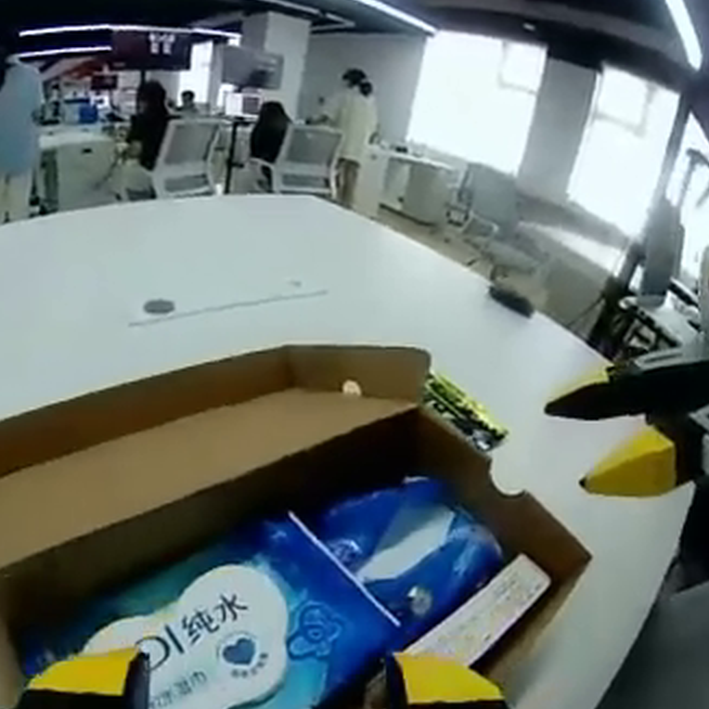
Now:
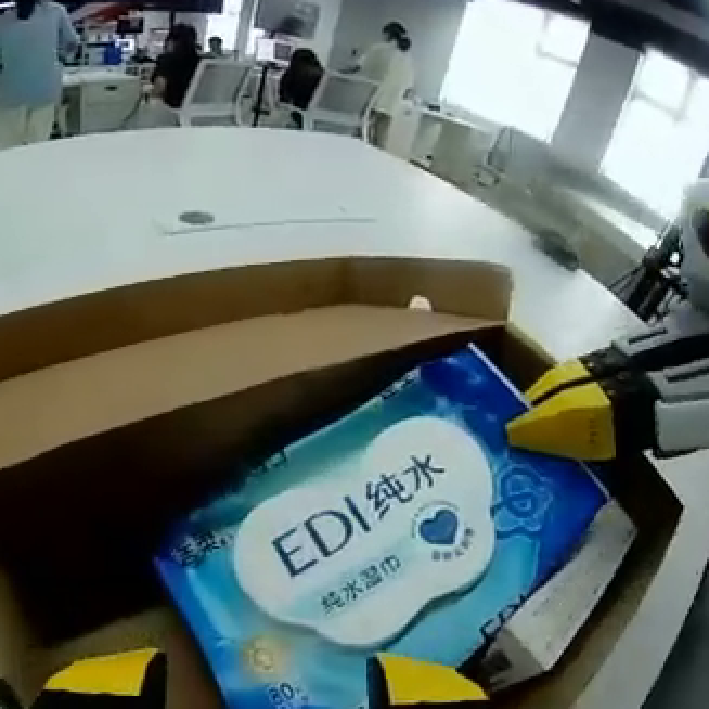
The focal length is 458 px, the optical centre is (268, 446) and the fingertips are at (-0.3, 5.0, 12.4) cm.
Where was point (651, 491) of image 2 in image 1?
[557, 545]
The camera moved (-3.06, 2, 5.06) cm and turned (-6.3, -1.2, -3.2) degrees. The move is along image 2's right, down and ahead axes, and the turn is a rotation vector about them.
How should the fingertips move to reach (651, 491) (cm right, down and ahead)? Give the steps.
Match in image 1: (557, 545)
Lens distortion: too large to triangulate
Depth by eye ≈ 18.1 cm
Right of the camera ≈ 20.6 cm
Down from the camera ≈ 2.4 cm
From the fingertips = (right, down, depth) - fingertips = (20.6, 2.4, 18.1) - (-0.3, 5.0, 12.4) = (20.9, -2.6, 5.7) cm
Between the fingers? no
